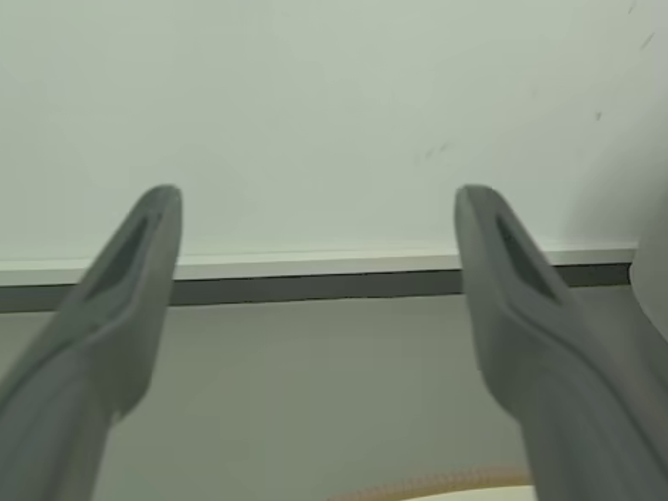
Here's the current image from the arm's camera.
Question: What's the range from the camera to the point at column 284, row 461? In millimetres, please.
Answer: 664 mm.

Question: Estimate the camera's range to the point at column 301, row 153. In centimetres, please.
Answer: Looks like 71.7 cm.

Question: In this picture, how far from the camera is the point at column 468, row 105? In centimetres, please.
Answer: Around 72.5 cm.

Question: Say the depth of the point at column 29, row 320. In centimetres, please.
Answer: The point at column 29, row 320 sits about 74.4 cm away.

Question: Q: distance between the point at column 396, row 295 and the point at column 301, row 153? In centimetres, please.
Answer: roughly 24.0 cm

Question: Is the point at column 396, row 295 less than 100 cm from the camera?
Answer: Yes.

